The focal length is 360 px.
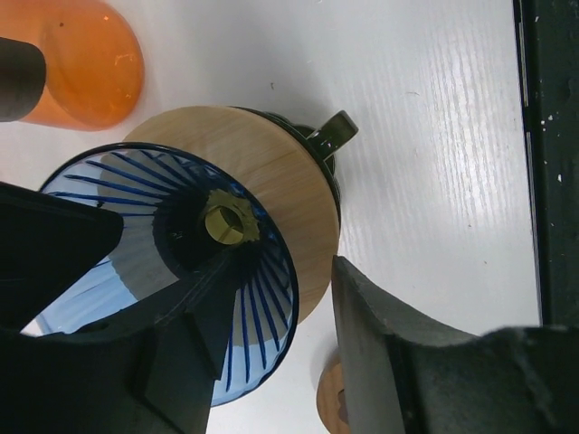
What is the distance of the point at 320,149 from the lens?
163 mm

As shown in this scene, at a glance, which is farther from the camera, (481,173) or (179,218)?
(481,173)

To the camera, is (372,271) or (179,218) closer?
(179,218)

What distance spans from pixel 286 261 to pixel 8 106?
6.56 inches

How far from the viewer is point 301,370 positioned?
29.8 centimetres

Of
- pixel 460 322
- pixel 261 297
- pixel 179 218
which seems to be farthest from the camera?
pixel 460 322

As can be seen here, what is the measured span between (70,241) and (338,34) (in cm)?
18.6

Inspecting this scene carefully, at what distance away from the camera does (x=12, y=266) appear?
98mm

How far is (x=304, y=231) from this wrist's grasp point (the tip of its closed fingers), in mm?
15

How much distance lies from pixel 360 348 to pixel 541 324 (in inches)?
9.03

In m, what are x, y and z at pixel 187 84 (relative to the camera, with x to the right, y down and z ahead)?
(-0.072, -0.093, 0.241)

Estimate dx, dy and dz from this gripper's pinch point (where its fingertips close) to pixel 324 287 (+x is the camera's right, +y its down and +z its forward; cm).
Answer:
(1.9, 1.5, 1.2)

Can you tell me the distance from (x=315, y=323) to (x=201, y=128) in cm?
18.6

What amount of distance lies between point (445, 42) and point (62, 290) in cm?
22.5

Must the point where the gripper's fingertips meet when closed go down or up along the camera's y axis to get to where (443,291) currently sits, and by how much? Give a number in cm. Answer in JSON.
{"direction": "down", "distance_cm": 3.5}

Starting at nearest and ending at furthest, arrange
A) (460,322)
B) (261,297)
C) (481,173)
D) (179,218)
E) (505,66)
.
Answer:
(261,297), (179,218), (505,66), (481,173), (460,322)

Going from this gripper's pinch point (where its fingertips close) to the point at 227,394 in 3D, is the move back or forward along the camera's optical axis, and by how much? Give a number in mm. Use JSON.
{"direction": "back", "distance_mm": 26}

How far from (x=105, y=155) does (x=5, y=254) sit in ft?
0.12

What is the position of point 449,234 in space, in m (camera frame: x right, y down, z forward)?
(0.105, 0.010, 0.238)

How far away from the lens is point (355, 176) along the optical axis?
0.24 metres

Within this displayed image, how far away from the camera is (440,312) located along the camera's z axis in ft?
0.84

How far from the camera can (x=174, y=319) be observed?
3.09 inches

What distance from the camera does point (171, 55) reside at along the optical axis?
0.780ft

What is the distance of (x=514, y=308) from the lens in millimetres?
245

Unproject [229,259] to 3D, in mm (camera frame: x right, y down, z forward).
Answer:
(-25, 15, 137)

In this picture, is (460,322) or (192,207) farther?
(460,322)

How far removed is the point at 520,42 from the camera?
197 mm
